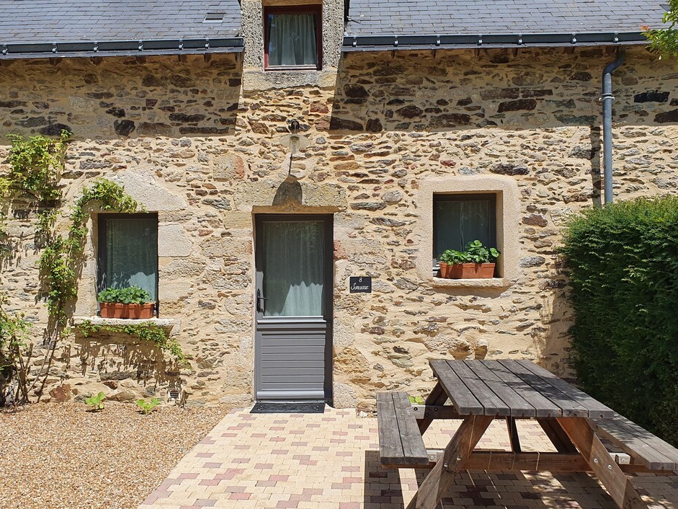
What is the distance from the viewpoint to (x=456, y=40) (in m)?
5.80

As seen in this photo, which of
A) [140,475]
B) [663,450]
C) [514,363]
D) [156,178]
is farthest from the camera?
[156,178]

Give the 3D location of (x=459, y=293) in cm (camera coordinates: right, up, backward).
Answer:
(128, -41, -598)

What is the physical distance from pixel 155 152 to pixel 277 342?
2492 millimetres

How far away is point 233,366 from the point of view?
5.95 meters

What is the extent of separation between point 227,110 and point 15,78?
242 cm

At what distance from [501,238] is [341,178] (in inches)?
72.9

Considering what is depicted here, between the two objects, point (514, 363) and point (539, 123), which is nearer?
point (514, 363)

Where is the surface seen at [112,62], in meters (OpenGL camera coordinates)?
(-2.49, 2.11, -5.88)

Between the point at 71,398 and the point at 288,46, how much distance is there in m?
4.60

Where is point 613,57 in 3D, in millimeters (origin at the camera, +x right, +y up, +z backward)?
(2902, 2092, -5961)

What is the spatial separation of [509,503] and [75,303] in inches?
186

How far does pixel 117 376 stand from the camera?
594 cm

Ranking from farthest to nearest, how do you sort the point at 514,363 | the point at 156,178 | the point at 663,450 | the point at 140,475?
the point at 156,178, the point at 514,363, the point at 140,475, the point at 663,450

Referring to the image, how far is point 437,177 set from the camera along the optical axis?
5.98 metres

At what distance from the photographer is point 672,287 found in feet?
14.2

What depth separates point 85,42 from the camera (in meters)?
5.79

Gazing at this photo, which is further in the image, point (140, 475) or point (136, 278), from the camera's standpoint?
point (136, 278)

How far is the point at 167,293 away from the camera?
234 inches

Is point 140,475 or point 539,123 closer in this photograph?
point 140,475

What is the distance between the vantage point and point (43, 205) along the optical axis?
5953 millimetres

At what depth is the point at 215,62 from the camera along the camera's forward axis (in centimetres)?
592

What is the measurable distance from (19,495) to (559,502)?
12.4 ft
